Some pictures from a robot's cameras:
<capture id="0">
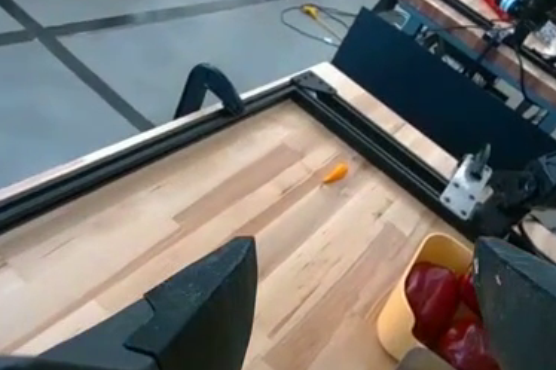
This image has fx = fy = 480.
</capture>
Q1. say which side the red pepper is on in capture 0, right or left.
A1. right

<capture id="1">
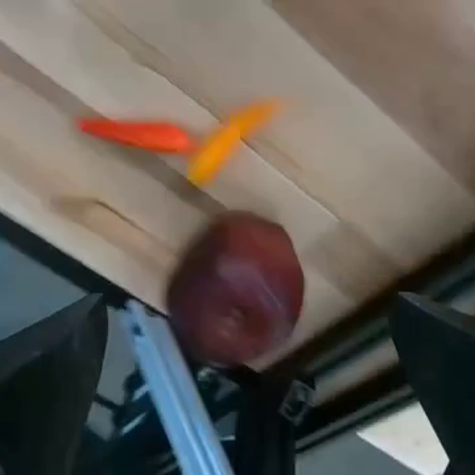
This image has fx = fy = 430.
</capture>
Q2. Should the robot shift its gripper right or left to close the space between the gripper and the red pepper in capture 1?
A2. left

